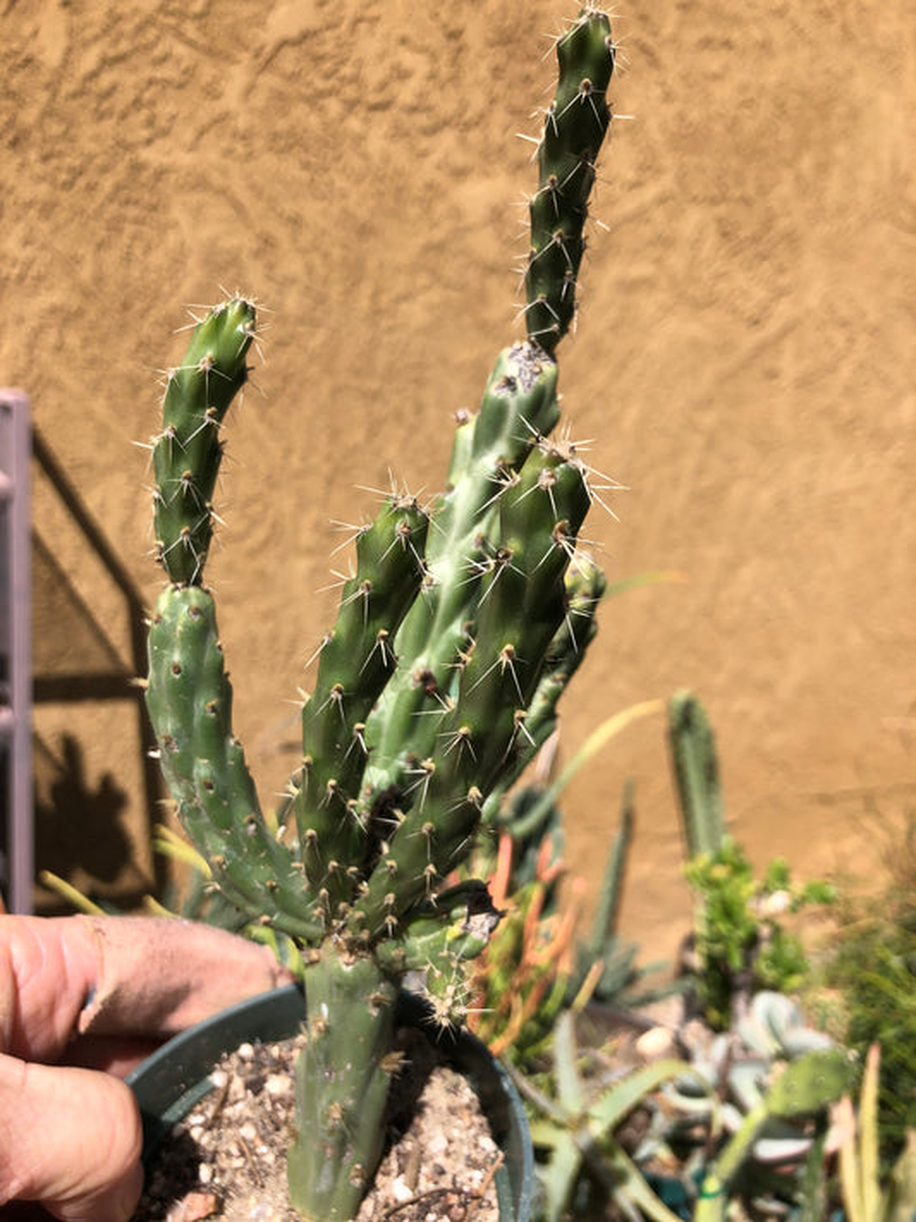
Determine the length of the green cactus stem at (215, 765). (in cm) A rough figure will do. approximately 8 centimeters
what depth is the cylindrical cactus segment at (485, 690) at
(in cm) A rough figure will do. approximately 31 centimeters
More than 3 centimeters wide: is that true of the green cactus stem at (215, 765)? Return a boolean. false
